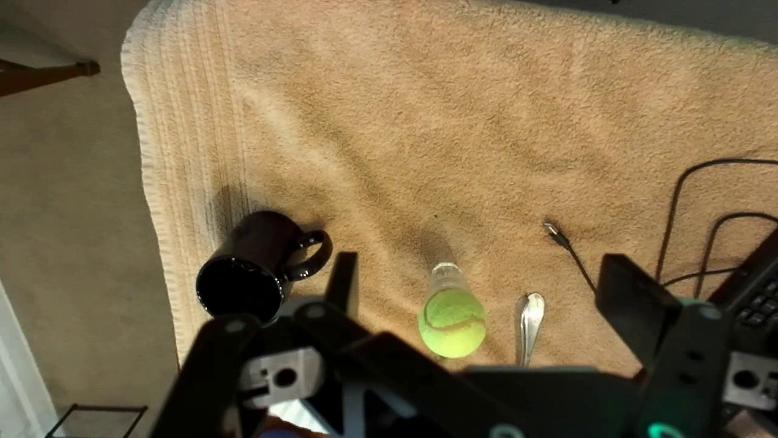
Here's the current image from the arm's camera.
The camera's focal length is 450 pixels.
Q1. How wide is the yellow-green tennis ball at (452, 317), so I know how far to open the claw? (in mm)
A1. 61mm

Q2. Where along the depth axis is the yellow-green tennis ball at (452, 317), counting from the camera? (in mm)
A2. 398mm

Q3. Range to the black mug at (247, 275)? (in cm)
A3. 45.2cm

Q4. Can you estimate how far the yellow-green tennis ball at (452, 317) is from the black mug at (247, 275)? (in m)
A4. 0.210m

